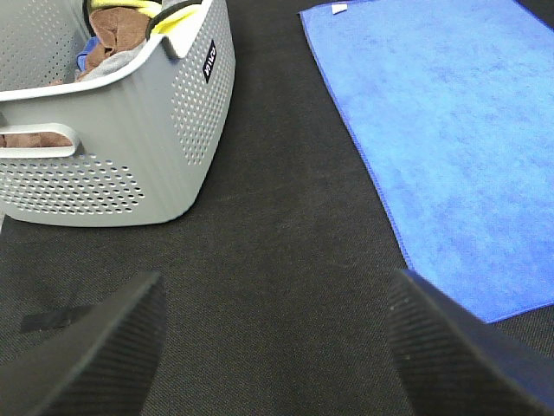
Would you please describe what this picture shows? A grey perforated plastic basket holding brown, yellow and blue fabric items sits on a black surface beside a blue cloth laid out flat, with blurry dark shapes at the bottom edge.
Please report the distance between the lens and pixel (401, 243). 41.7 centimetres
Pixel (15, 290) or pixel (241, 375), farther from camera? pixel (15, 290)
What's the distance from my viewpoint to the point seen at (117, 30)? 59.9 centimetres
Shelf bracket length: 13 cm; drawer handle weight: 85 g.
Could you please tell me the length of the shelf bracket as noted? The noted length of the shelf bracket is 13 cm.
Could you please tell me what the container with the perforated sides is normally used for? It is normally used for holding and carrying laundry or other household items.
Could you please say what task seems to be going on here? Someone or something seems to be sorting or folding cloths from a basket.
